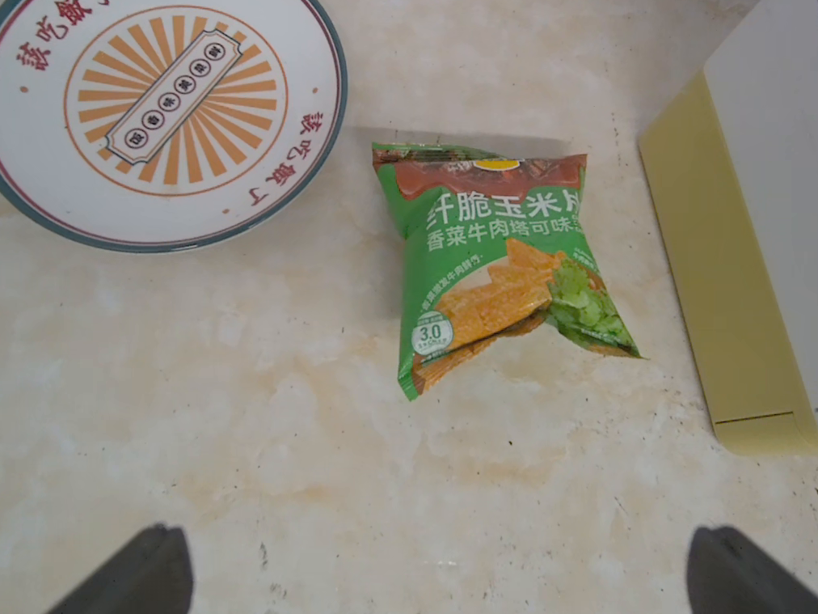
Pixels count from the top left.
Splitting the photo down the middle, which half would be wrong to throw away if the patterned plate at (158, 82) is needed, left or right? left
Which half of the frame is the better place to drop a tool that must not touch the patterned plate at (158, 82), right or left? right
